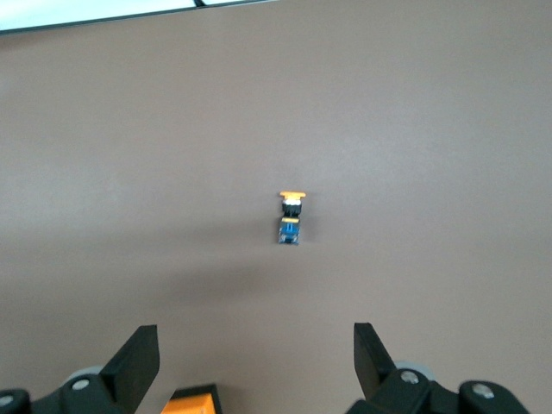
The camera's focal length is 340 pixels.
The surface at [128, 177] and the surface at [430, 235] sit about 0.49 metres from each other.
Measured from the camera, the surface at [454, 103] is 0.50 metres away.
The depth of the surface at [363, 63] is 0.50 metres.
